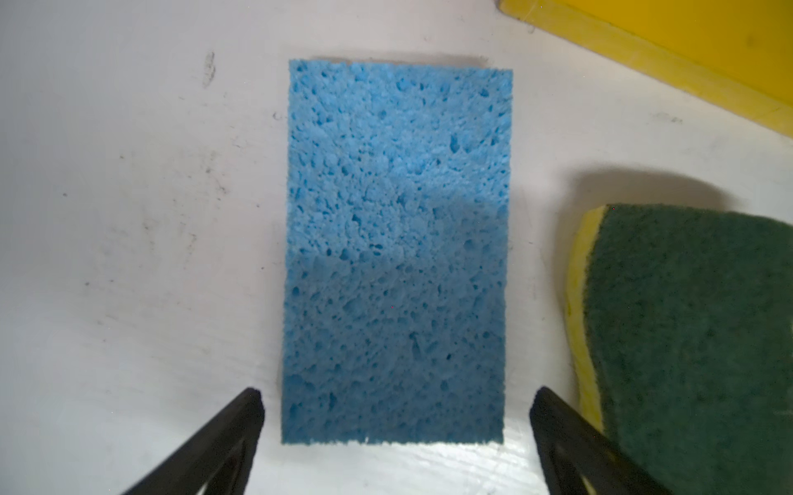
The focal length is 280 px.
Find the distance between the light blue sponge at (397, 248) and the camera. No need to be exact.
~9 cm.

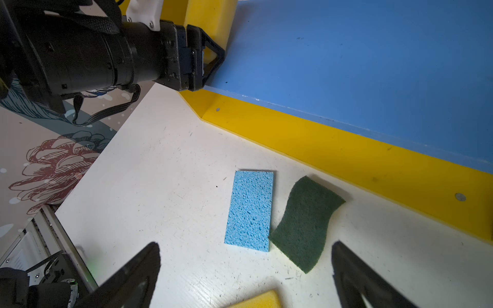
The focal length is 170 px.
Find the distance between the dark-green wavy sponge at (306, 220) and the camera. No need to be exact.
~25 cm.

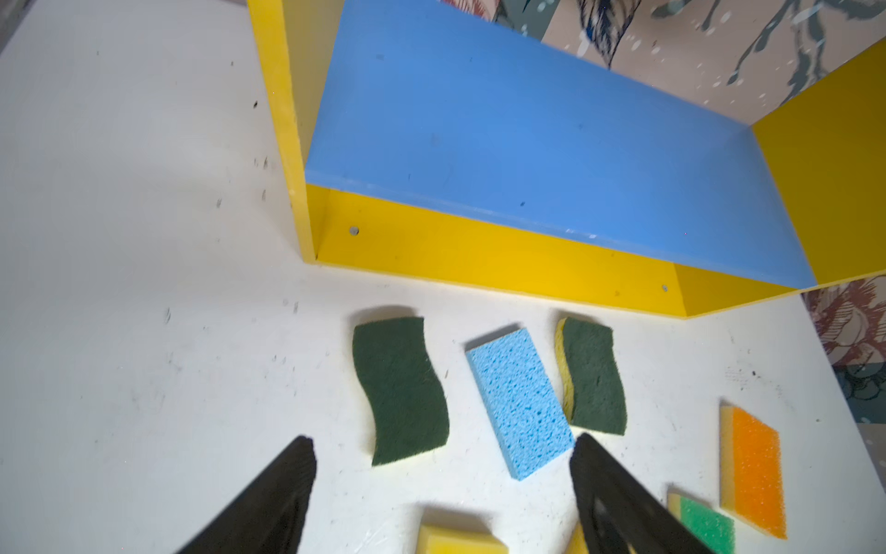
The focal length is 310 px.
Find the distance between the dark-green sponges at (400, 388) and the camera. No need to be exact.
~28 cm.

